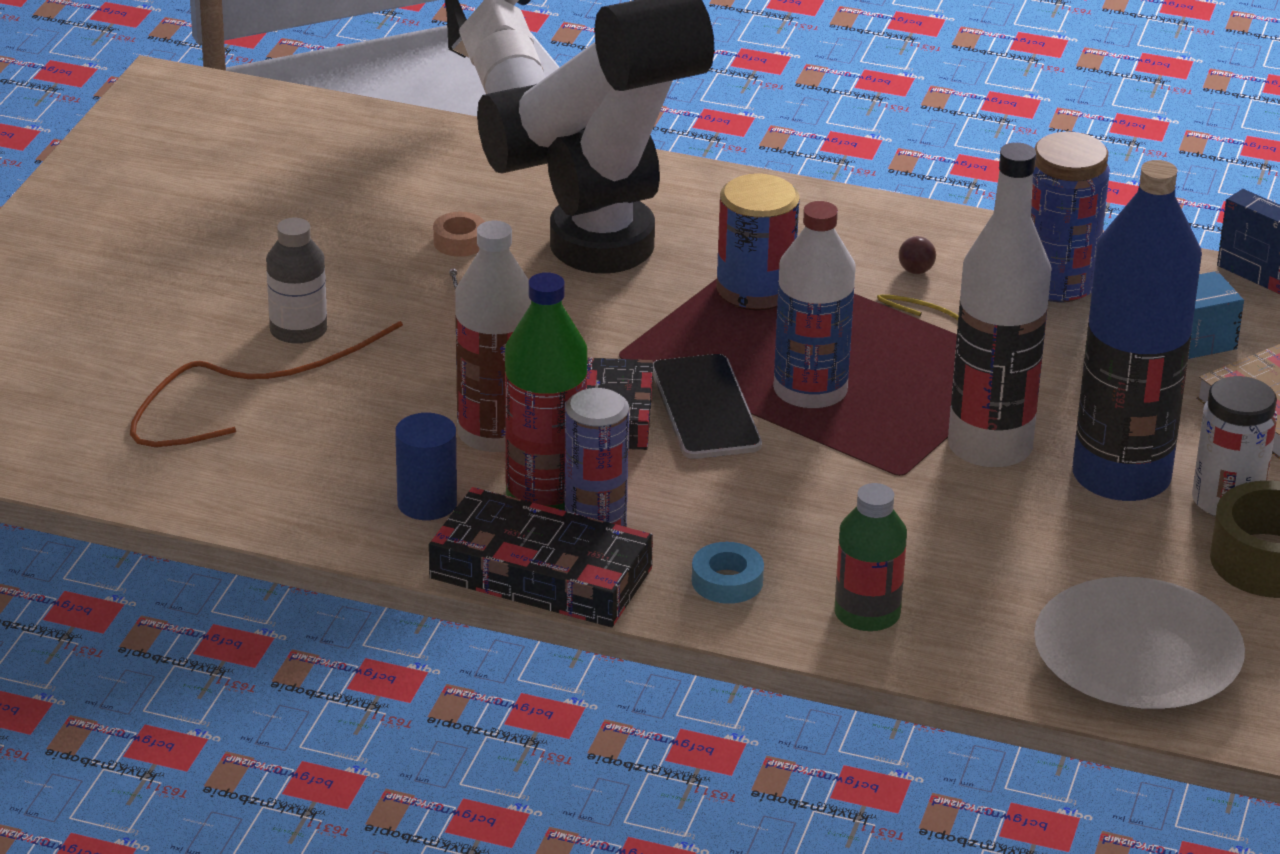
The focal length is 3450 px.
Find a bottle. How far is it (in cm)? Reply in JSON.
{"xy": [296, 284], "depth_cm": 314.8}
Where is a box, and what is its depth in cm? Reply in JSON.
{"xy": [541, 556], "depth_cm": 286.9}
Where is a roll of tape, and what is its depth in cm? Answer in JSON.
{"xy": [451, 230], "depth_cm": 334.0}
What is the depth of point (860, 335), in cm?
321.1
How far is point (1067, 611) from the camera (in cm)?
285.7
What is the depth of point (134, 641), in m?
4.11
